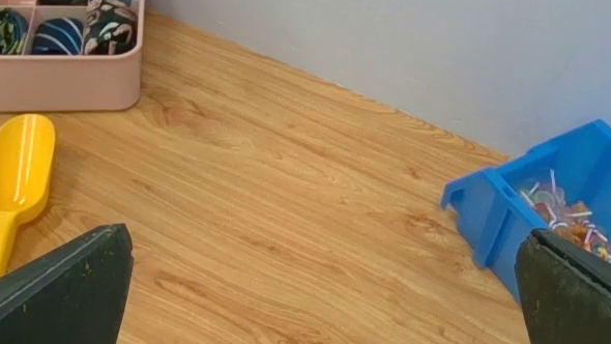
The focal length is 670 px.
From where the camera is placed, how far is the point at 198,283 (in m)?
0.61

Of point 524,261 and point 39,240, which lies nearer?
point 524,261

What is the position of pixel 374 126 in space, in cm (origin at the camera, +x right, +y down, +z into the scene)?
(8.1, -5.3, 78.3)

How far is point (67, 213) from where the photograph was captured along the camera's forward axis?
654 mm

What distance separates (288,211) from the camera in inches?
26.86

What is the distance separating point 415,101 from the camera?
787 millimetres

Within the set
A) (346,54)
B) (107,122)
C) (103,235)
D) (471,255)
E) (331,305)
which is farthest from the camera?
(346,54)

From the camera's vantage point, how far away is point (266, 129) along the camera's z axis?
2.503 ft

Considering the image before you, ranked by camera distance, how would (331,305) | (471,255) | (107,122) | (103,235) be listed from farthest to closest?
(107,122) > (471,255) > (331,305) > (103,235)

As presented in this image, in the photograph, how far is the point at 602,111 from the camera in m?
0.68

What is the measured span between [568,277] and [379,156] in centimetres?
63.5

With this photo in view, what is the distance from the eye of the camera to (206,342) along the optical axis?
0.57 metres

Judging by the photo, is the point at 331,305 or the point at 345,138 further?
the point at 345,138

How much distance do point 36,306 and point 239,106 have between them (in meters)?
0.69

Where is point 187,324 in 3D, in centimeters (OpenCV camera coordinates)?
(-10.2, 13.2, 58.4)

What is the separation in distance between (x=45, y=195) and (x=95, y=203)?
57 millimetres

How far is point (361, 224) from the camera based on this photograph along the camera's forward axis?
680 mm

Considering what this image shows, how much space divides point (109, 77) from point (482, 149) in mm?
425

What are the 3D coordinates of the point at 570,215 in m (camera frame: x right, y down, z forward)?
(0.274, 0.044, 0.683)

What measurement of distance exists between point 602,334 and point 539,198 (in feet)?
2.04

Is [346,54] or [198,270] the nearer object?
[198,270]

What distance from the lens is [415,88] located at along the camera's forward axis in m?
0.78

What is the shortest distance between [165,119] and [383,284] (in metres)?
0.31
